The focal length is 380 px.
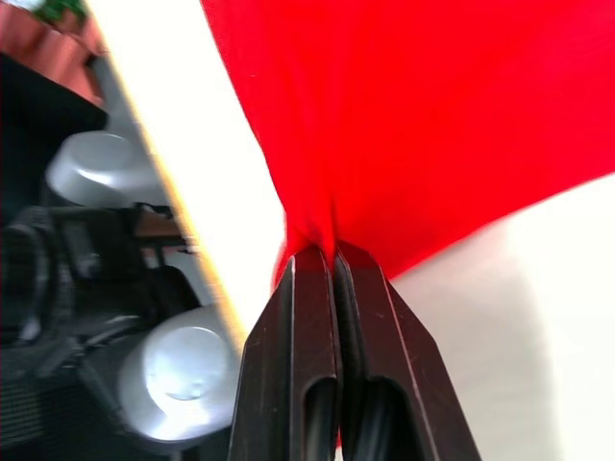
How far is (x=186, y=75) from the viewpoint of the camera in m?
0.152

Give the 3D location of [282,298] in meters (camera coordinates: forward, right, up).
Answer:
(0.070, -0.005, -0.013)

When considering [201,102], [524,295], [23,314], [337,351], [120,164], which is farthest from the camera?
[120,164]

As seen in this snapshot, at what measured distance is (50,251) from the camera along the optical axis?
0.257 metres

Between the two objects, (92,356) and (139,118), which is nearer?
(139,118)

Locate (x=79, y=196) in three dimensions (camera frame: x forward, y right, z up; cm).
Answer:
(36.2, -22.3, 3.0)

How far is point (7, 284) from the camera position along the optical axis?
227 millimetres

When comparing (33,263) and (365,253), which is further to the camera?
(33,263)

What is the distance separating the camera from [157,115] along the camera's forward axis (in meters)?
0.155

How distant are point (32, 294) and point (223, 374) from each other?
13.5 centimetres

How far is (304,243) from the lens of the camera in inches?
3.44

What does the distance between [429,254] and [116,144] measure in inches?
14.46

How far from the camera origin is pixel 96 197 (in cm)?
36.2

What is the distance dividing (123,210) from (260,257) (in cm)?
27.1

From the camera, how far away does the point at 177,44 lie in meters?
0.161

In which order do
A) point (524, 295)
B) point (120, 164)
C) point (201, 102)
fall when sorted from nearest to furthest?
point (524, 295), point (201, 102), point (120, 164)

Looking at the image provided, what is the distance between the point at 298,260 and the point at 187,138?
8.7cm

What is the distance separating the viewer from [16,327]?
0.774ft

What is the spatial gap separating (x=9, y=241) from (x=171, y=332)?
0.118 meters

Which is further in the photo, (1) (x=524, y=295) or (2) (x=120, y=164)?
(2) (x=120, y=164)

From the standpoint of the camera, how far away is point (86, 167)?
0.355 m

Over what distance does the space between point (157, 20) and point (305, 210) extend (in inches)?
5.58

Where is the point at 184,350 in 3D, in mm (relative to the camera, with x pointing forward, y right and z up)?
(262, -86, -85)
